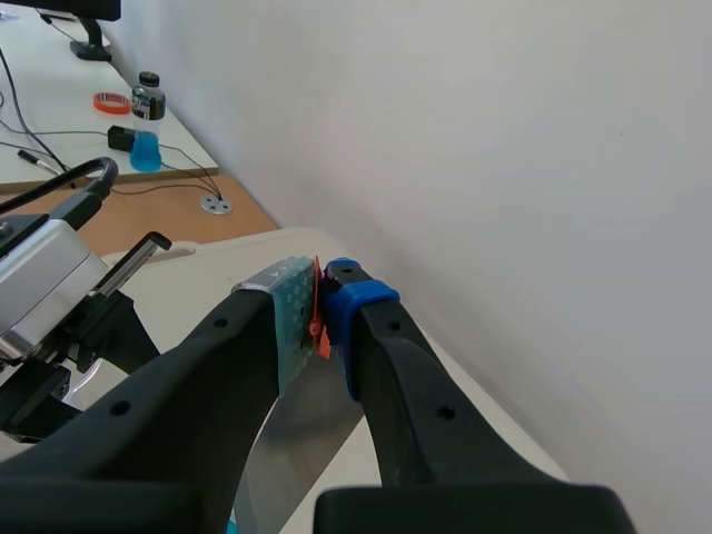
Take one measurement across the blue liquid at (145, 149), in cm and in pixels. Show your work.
Actual size ~ 9.0 cm
Edges: (145, 131), (145, 170)
Size in pixels = 170 - 131 = 39 px
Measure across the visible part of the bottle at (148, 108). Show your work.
Actual size ~ 22.4 cm
Edges: (147, 170), (149, 71)
Size in pixels = sqrt((149 - 147)**2 + (170 - 71)**2) = 99 px
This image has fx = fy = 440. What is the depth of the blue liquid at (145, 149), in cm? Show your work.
Depth = focal length * actual size / size in pixels = 440 * 9.0 / 39 = 101.5 cm
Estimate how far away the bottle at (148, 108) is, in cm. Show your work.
Depth = focal length * actual size / size in pixels = 440 * 22.4 / 99 = 99.6 cm
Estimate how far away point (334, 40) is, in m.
0.780
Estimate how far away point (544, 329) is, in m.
0.630
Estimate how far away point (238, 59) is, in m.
1.005
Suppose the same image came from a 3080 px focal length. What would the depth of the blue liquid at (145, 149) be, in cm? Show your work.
Depth = focal length * actual size / size in pixels = 3080 * 9.0 / 39 = 710.8 cm
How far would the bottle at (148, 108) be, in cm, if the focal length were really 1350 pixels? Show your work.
Depth = focal length * actual size / size in pixels = 1350 * 22.4 / 99 = 305.5 cm
